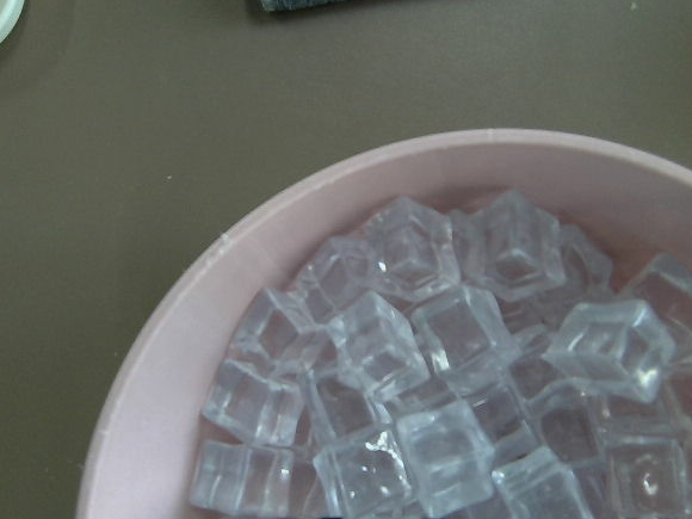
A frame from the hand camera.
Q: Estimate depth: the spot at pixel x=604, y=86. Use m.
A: 0.234 m
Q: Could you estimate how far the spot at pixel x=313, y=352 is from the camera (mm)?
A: 170 mm
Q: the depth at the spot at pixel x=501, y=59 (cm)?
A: 23.5 cm
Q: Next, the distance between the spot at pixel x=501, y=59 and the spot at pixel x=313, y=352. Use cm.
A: 15.2 cm
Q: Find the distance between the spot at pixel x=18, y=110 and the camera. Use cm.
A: 23.4 cm
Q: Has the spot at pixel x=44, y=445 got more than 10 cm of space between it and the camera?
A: yes
